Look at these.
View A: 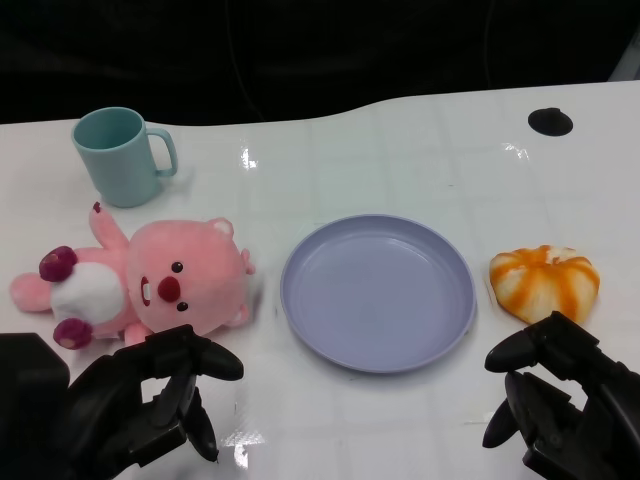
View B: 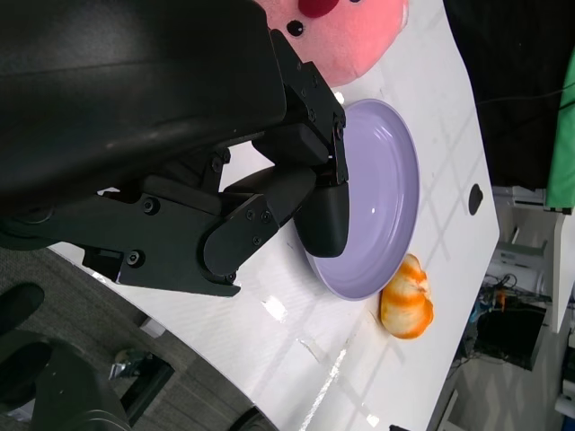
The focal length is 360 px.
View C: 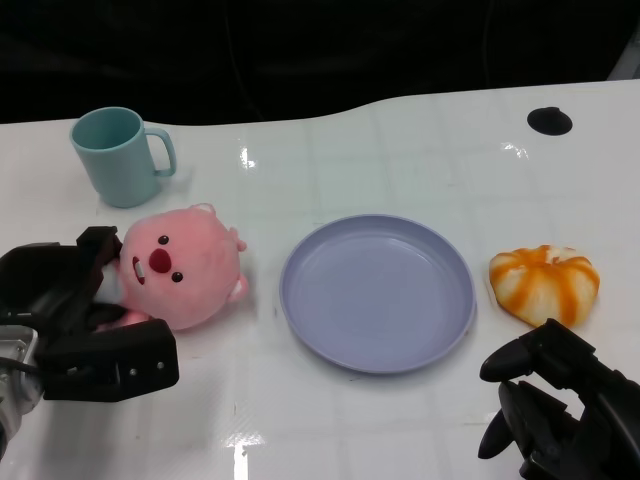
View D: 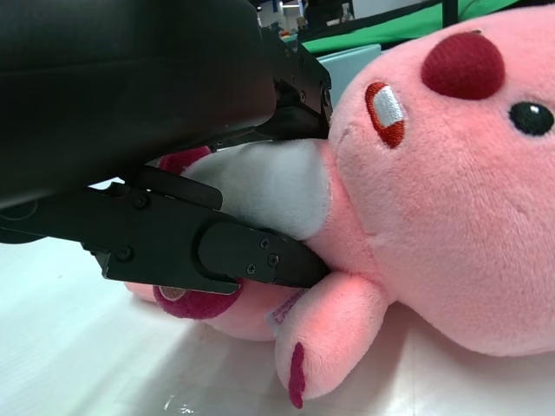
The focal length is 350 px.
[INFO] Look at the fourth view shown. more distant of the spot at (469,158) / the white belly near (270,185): white belly near (270,185)
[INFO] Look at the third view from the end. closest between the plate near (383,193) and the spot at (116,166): spot at (116,166)
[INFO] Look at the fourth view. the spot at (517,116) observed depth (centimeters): 8.2
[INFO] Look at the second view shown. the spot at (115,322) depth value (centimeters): 89.6
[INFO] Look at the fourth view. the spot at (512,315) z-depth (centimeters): 9.0
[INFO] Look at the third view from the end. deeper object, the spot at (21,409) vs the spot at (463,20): spot at (463,20)
